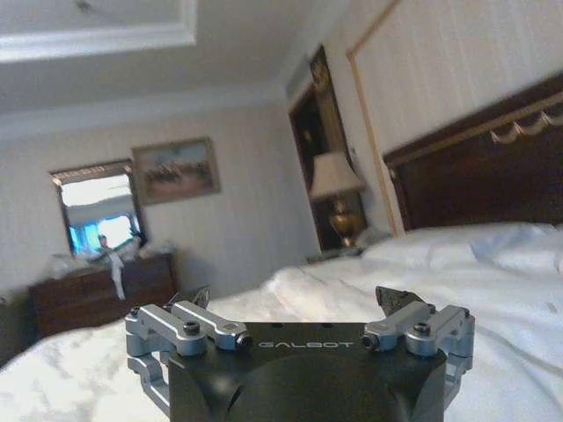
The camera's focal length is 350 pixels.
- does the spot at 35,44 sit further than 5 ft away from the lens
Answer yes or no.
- yes
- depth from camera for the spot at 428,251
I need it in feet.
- approximately 4.8 ft
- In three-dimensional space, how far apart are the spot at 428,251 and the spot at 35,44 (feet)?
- approximately 9.8 ft
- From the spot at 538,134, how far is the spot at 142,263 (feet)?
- approximately 9.6 ft
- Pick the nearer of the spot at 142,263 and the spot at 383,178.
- the spot at 383,178
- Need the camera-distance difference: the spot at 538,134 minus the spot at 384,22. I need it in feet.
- approximately -2.5 ft
